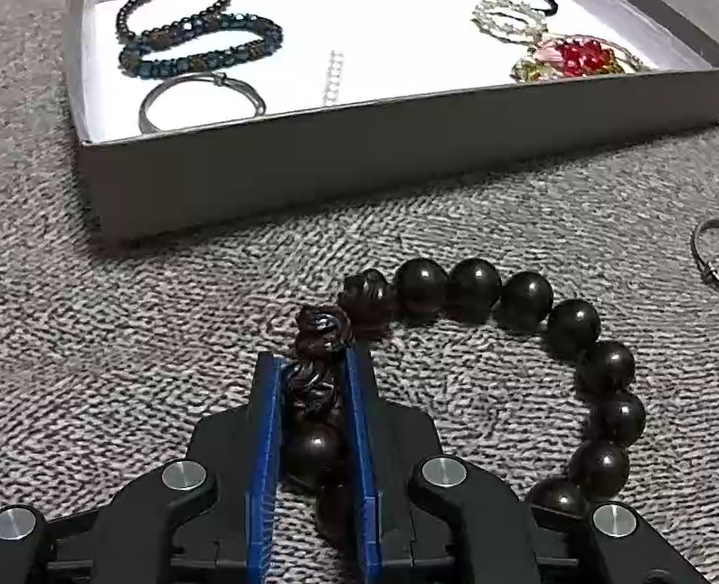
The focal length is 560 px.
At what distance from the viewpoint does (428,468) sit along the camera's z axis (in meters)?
0.082

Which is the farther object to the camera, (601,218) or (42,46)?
(42,46)

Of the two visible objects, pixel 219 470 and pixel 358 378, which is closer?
pixel 219 470

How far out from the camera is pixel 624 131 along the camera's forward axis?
8.02 inches

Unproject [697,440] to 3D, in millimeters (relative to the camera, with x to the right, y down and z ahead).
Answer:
(90, 41, 125)

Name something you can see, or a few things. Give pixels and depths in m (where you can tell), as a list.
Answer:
- dark wooden bead bracelet (523, 304)
- silver bangle (199, 103)
- grey tray (389, 148): 0.158 m

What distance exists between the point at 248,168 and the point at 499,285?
0.241 ft

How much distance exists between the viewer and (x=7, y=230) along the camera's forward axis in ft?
0.466

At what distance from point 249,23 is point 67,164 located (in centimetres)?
11.5

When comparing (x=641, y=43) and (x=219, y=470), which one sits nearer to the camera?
(x=219, y=470)

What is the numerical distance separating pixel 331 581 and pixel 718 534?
9.2 cm

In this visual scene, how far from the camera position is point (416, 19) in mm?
256

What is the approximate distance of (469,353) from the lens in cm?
13.8

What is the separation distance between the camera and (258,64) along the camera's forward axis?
8.44 inches

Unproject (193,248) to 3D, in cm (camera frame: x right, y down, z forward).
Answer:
(-4.6, -1.2, 15.1)

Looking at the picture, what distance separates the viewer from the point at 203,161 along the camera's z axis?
13.5 cm

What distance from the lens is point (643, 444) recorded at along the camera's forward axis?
125mm

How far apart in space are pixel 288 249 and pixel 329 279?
0.015 metres
